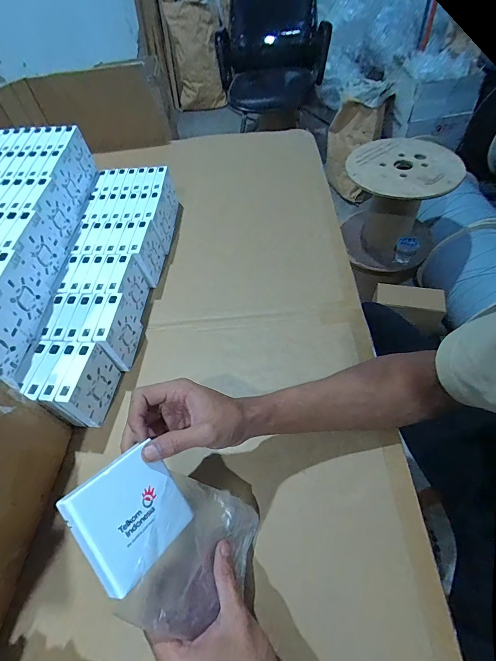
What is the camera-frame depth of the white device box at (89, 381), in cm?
45.3
